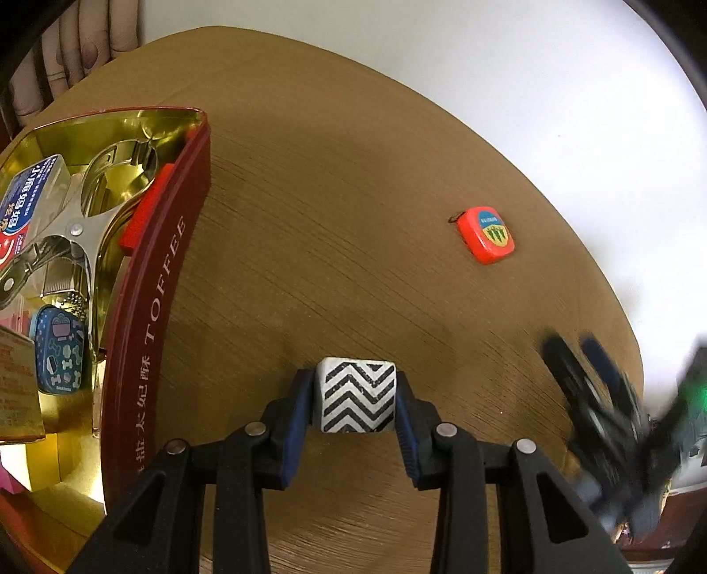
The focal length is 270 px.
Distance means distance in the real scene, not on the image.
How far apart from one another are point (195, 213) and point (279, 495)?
156 millimetres

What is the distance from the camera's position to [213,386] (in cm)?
11.4

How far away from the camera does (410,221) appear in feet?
0.60

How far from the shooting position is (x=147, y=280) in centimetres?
8.1

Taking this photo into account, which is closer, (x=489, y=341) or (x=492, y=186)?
(x=489, y=341)

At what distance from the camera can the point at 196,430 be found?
0.10m

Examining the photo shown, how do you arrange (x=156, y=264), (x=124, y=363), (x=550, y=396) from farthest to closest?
(x=550, y=396) → (x=156, y=264) → (x=124, y=363)

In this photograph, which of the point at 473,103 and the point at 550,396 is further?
the point at 473,103

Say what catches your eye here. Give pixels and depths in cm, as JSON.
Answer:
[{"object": "red toffee tin", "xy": [146, 309], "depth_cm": 8.4}, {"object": "brown wooden table", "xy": [354, 212], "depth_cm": 17.0}, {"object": "black-and-white chevron cube", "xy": [358, 395], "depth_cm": 9.8}]

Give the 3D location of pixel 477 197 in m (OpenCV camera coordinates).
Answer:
(0.127, -0.103, 0.226)

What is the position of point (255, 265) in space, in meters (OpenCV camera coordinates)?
(-0.050, -0.020, 0.139)

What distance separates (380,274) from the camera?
0.16m

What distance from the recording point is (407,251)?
0.569 feet

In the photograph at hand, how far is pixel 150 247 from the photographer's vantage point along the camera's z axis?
0.263 ft

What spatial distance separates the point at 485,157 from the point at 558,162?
0.11 m

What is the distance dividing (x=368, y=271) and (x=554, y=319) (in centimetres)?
20.9

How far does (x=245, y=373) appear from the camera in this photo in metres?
0.12

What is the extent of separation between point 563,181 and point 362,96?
0.910 ft
